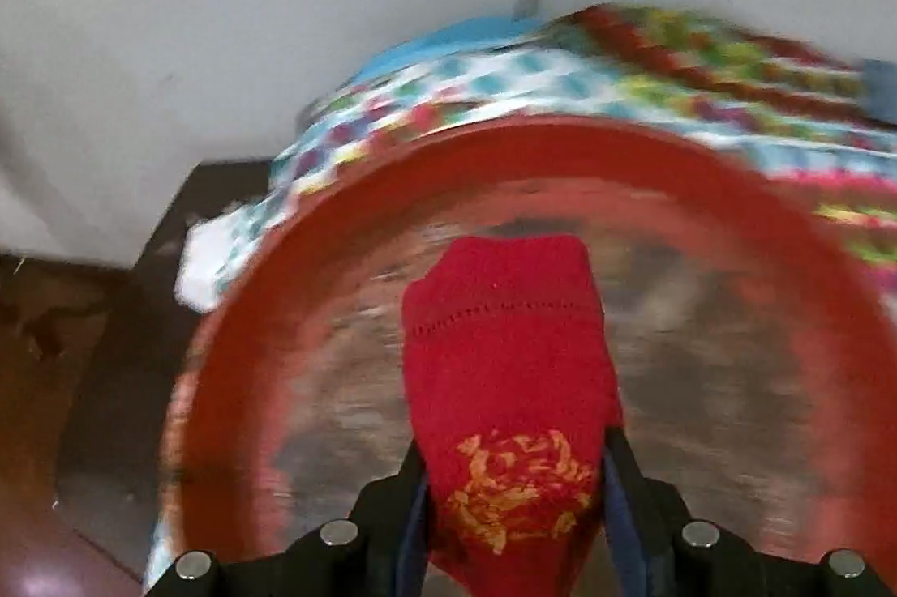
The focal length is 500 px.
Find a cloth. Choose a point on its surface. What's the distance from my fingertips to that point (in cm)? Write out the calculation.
Where the fingertips would meet: at (517, 433), depth ≈ 13.1 cm
Cloth: at (511, 383), depth ≈ 10.8 cm
Forward = object depth - fingertip depth = 10.8 - 13.1 = -2.3 cm
Right of the fingertips ≈ -0.1 cm
Down from the fingertips ≈ -1.7 cm
Total distance = √(forward² + right² + down²) = √((-2.3)² + (-0.1)² + (-1.7)²) = 2.9 cm
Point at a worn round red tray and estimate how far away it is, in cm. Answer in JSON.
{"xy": [763, 365], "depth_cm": 20.8}
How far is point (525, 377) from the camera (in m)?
0.110
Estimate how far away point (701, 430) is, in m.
0.197
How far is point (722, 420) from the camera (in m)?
0.198
